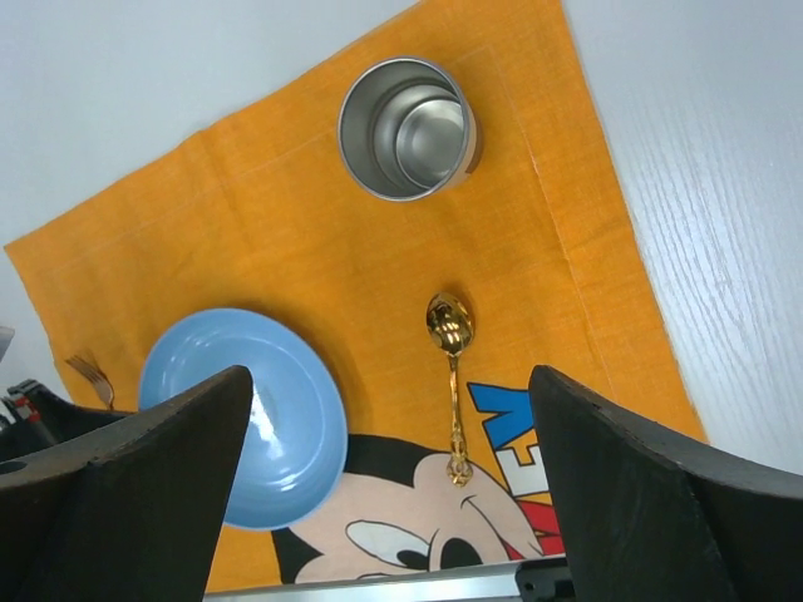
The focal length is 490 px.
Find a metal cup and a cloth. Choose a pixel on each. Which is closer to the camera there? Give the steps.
Metal cup: pixel (408, 132), depth ≈ 35.1 cm
Cloth: pixel (249, 218), depth ≈ 40.9 cm
Comparison: 35.1 < 40.9
Answer: metal cup
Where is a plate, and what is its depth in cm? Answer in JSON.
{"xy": [296, 438], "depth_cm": 43.8}
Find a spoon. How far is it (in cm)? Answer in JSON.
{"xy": [449, 326], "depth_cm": 35.1}
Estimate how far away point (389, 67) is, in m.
0.273
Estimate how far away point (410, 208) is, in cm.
36.3
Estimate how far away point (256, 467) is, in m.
0.457
